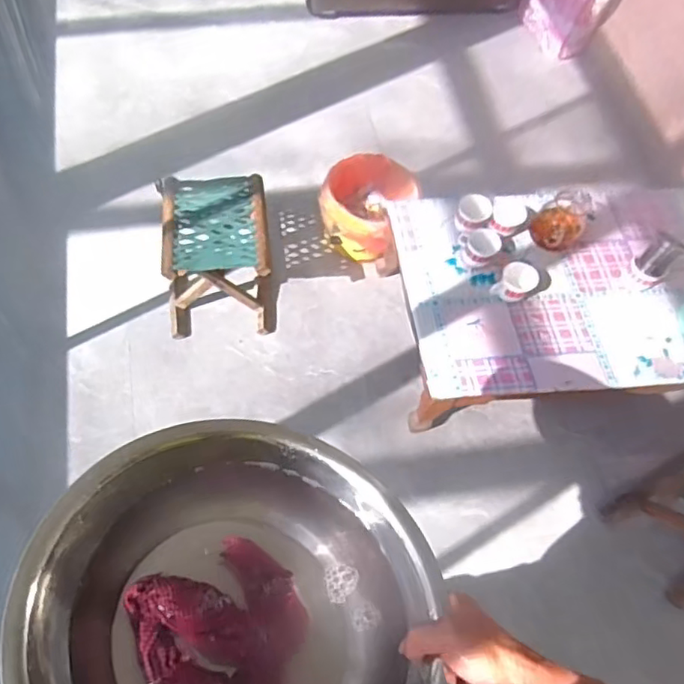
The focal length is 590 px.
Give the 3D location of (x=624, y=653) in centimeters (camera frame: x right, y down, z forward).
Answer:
(65.9, 75.0, 146.3)

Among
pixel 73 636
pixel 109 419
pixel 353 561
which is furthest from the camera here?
pixel 109 419

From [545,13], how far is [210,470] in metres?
2.377

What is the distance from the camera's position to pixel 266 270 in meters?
1.380

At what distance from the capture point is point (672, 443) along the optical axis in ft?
5.162

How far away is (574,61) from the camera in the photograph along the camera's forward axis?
2.416m

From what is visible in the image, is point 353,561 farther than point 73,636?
Yes

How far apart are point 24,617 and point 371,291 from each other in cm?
139.2

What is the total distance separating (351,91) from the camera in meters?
2.155

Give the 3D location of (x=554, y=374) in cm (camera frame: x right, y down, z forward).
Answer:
(44.9, 8.0, 138.4)

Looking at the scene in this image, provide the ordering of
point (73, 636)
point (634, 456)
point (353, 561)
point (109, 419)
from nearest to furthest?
point (73, 636) < point (353, 561) < point (109, 419) < point (634, 456)

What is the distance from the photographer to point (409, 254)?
1464mm

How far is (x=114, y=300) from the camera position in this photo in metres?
1.528

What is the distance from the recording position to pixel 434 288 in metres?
1.410

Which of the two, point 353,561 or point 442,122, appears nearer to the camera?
point 353,561

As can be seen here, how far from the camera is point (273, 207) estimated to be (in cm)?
181.0

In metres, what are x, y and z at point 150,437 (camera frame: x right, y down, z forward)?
(-0.169, 0.085, 0.491)

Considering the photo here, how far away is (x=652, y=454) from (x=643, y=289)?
0.400 metres

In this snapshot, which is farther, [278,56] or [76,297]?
[278,56]

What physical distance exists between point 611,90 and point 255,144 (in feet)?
4.131

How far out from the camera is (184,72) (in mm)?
2091

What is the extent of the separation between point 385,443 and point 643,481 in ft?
2.004

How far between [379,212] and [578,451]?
2.703ft
